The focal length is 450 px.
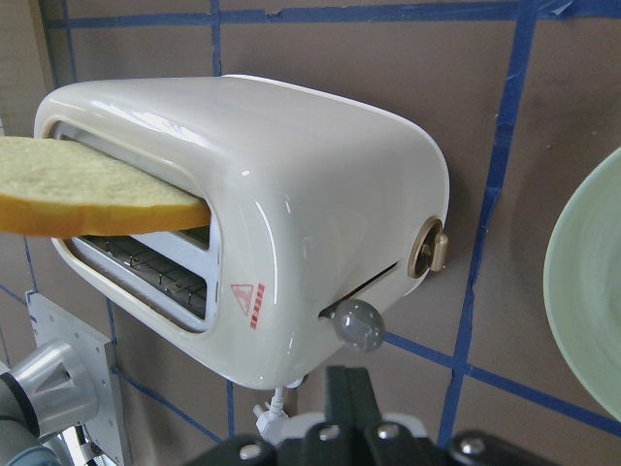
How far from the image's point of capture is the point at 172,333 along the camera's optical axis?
24.3 cm

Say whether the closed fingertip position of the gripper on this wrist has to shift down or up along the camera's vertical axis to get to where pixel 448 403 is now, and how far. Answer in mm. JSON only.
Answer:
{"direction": "down", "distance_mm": 73}

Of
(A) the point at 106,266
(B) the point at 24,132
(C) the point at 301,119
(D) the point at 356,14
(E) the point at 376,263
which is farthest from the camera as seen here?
(B) the point at 24,132

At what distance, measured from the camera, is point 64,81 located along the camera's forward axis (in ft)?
1.783

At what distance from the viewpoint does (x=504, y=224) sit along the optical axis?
28.4 cm

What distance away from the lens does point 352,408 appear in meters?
0.128

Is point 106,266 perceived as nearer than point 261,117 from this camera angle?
No

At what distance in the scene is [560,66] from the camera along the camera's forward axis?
0.798ft

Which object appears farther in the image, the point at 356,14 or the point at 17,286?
the point at 17,286

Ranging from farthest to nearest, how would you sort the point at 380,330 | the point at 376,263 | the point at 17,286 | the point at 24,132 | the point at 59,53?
the point at 17,286 > the point at 24,132 > the point at 59,53 > the point at 376,263 > the point at 380,330

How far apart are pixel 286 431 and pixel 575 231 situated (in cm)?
32.1

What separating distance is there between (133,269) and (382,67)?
0.207 m

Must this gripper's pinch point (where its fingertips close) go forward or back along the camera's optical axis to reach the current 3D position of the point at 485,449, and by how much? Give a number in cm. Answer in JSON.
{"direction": "back", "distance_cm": 5.7}

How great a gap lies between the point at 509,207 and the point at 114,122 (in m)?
0.231

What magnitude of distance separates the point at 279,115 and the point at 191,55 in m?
0.206

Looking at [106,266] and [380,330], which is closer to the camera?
[380,330]

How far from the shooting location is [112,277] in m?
0.274

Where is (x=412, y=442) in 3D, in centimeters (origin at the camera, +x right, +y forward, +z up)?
(2.4, 10.9, -5.2)

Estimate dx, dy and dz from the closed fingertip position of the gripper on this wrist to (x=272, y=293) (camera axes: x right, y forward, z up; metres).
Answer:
(-0.029, 0.027, 0.034)

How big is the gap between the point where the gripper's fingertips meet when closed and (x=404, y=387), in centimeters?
22.6

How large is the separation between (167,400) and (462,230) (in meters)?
0.492

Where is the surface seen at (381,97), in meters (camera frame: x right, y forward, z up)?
(0.045, 0.309, 0.091)

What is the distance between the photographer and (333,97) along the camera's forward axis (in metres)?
0.319

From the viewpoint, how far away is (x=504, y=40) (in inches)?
10.06

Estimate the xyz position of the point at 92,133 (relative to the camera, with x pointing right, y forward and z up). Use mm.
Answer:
(-116, 233, 50)

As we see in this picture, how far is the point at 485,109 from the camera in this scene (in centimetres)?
27.2

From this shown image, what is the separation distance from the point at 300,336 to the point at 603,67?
207mm
